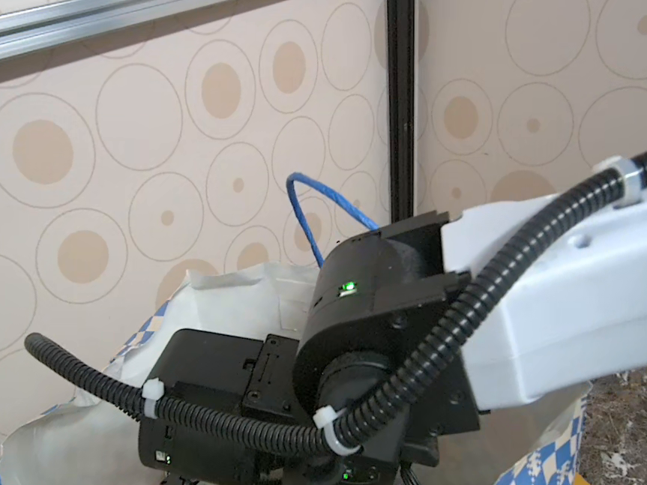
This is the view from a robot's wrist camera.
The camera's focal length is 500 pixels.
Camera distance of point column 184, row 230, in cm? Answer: About 64.6 centimetres from the camera.
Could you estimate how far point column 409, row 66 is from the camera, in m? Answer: Point column 409, row 66 sits about 0.840 metres away.
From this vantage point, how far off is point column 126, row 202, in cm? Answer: That's 58.1 centimetres.
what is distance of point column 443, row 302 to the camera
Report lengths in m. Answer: 0.167 metres or so.
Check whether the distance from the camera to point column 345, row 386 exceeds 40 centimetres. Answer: no
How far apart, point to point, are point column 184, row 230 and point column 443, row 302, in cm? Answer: Estimated: 52.8 centimetres.
